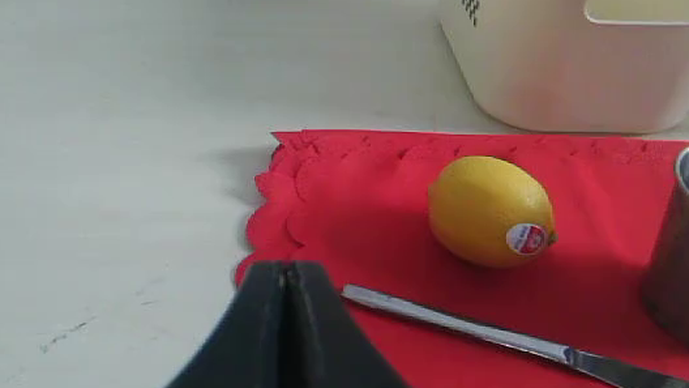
From the camera's view, if the gripper moved a little leftward, would the space between it and the knife at (522, 344) get larger or smaller? -> larger
Relative to the knife at (522, 344), which way, right or left in the camera view, is the gripper's sideways misalignment? -> left
